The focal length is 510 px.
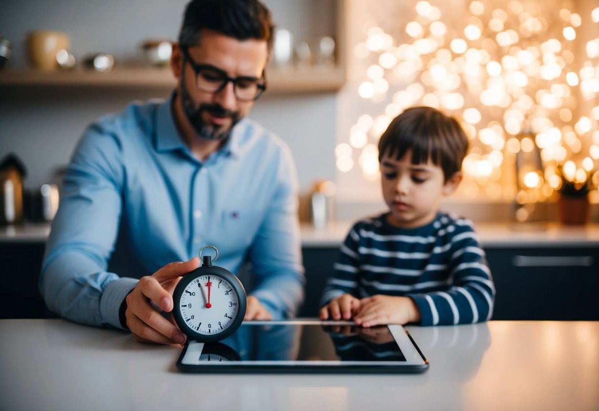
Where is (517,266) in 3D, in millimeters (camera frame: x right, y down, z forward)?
(931, 261, 2178)

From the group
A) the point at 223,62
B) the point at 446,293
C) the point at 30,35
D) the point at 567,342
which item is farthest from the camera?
the point at 30,35

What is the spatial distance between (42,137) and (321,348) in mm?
2519

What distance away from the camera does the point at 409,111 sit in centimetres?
137

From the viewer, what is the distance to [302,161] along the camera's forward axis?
111 inches

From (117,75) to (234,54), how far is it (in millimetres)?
1319

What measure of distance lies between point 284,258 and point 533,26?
2.17 m

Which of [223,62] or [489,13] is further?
[489,13]

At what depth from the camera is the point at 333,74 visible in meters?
2.50

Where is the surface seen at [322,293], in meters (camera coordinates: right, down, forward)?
(0.10, 0.38, 2.22)

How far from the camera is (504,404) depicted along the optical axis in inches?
25.1

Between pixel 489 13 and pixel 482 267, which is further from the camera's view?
pixel 489 13

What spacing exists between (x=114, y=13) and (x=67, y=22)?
0.26 m

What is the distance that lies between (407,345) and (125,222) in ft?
3.48

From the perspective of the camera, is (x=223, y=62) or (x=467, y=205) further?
(x=467, y=205)

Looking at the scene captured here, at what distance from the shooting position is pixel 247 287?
1.90 m

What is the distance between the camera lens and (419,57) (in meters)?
2.86

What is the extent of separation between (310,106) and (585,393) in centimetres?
231

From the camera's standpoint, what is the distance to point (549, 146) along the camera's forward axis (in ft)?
9.47

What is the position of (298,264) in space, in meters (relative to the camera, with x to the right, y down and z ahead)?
(0.00, 0.19, 1.62)

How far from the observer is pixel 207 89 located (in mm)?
1450

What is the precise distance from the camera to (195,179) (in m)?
1.58

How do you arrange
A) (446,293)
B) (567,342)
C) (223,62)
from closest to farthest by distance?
(567,342) → (446,293) → (223,62)
